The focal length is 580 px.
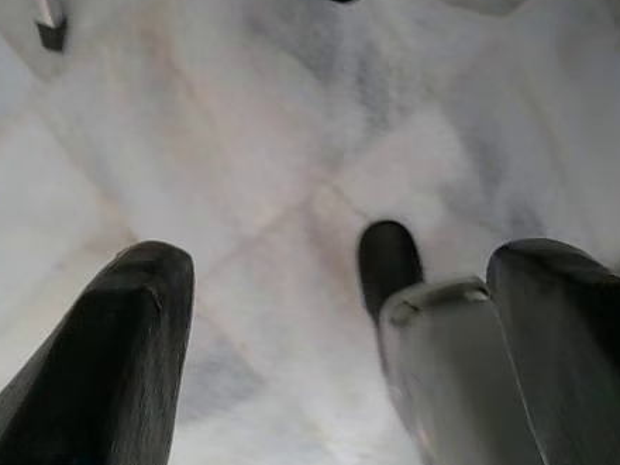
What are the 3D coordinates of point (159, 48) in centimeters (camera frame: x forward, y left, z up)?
(61.7, 16.3, 20.1)

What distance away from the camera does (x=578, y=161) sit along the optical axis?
631 mm

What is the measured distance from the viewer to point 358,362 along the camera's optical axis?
64.7 centimetres

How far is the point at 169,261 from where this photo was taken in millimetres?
89

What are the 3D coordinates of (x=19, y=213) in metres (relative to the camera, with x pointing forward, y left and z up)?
(0.633, 0.325, 0.021)

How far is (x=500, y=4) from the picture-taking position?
61.6 cm

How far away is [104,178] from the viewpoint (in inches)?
24.78

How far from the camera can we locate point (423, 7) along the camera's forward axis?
0.615 meters

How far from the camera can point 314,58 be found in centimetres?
61.9

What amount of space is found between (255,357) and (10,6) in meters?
0.469

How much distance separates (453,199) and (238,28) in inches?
11.80

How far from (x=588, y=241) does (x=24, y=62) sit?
653 millimetres

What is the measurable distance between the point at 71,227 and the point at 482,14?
0.510 m

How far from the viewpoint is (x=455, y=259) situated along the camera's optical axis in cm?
63.9

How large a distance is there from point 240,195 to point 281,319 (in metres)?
0.146

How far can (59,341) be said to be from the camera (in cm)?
6.6

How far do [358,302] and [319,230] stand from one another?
9.2cm

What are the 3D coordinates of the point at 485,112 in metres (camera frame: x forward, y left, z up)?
(0.625, -0.192, 0.132)
